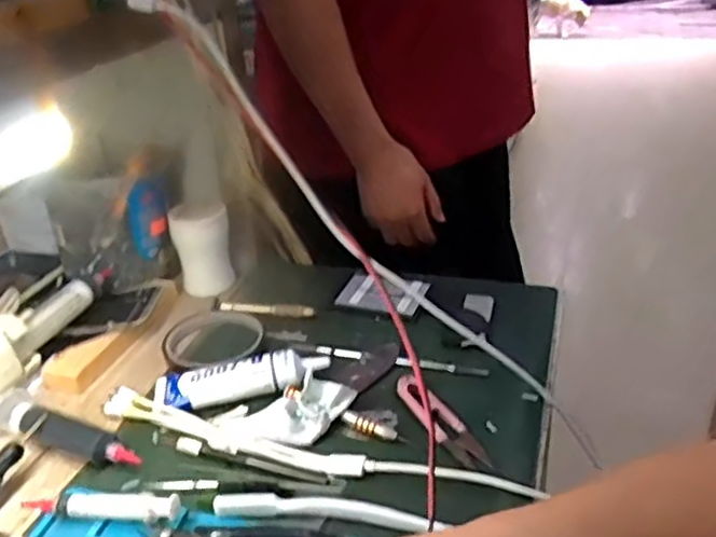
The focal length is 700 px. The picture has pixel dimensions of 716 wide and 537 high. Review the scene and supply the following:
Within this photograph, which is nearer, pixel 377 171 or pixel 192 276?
pixel 192 276

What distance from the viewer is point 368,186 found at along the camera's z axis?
81.9cm

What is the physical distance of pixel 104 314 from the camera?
0.654 m

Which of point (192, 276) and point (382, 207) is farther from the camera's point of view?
point (382, 207)

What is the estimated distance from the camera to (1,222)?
0.747m

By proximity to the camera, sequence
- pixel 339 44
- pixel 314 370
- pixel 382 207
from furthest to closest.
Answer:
1. pixel 382 207
2. pixel 339 44
3. pixel 314 370

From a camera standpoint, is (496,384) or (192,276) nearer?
(496,384)

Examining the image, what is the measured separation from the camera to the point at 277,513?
42.9cm

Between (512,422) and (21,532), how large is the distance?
327mm

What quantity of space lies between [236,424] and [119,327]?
166 millimetres

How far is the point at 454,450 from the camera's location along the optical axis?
47.8cm

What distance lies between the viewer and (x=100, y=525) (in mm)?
430

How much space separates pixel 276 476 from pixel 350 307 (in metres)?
0.208

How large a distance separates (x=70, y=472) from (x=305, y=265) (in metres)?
0.314

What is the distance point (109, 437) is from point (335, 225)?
0.707ft

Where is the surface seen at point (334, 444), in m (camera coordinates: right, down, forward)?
(-0.016, 0.120, 0.480)

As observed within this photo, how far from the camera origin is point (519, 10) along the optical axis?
94.1cm

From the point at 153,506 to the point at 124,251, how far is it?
0.961 ft

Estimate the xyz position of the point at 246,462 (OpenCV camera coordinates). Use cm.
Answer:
(-7.6, 13.2, 47.8)

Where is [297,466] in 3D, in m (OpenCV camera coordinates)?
(-0.041, 0.132, 0.469)

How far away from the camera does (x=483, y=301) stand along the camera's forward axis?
62.1cm

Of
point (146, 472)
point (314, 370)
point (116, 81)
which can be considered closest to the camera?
point (146, 472)

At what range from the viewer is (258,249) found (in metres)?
0.711
